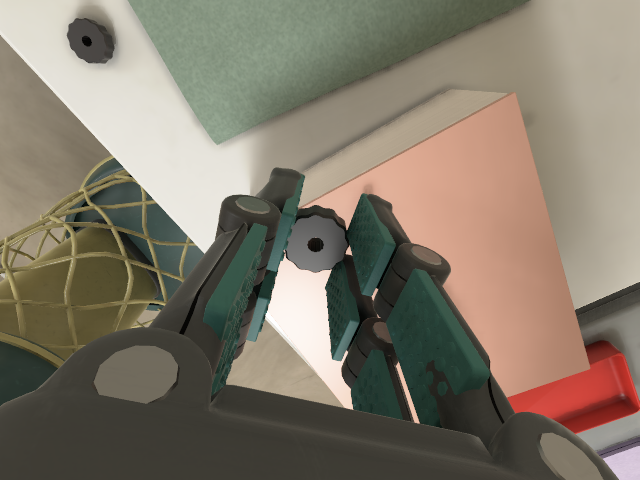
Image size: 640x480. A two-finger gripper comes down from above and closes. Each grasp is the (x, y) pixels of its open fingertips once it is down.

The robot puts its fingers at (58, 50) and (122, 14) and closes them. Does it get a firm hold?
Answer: Yes

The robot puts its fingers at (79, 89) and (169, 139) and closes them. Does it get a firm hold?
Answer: No

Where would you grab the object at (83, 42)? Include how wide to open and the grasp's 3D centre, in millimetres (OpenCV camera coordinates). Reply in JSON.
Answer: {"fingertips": [[91, 2], [102, 80]], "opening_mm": 51, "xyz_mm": [-168, -148, 245]}

